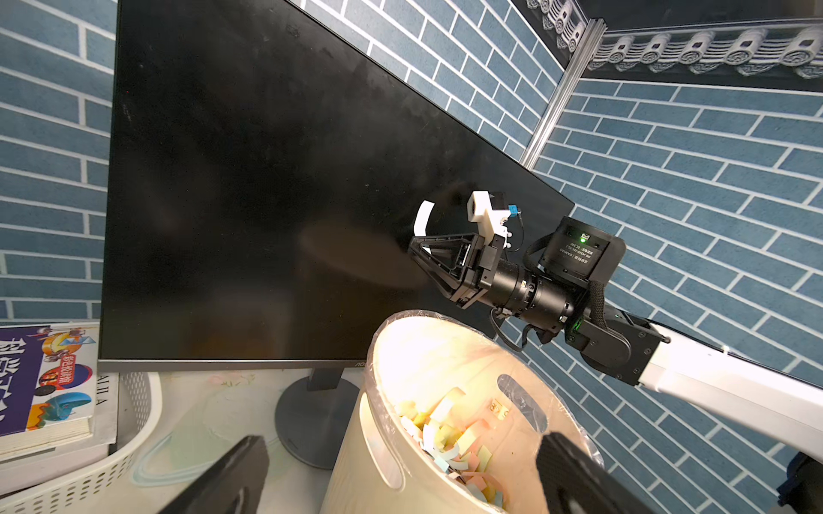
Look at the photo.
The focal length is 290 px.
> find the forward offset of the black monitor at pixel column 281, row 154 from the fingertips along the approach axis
roughly 236 millimetres
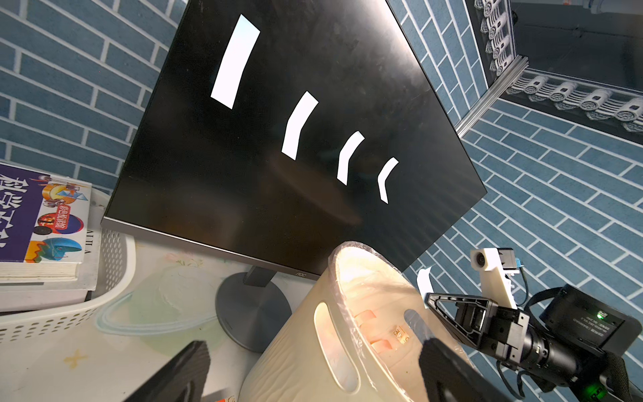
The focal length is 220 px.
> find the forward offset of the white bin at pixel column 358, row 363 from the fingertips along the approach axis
roughly 72 millimetres
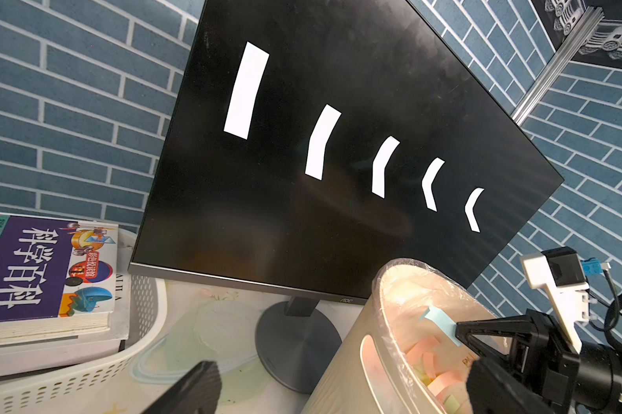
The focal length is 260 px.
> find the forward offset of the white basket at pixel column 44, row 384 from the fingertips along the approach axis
roughly 116 millimetres
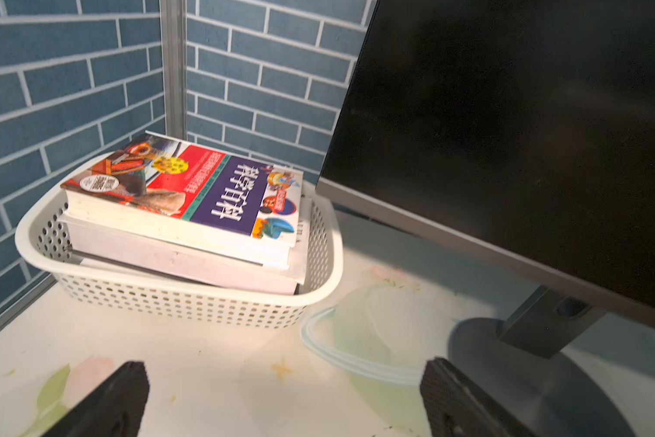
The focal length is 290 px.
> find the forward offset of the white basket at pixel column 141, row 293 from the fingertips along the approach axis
roughly 171 millimetres
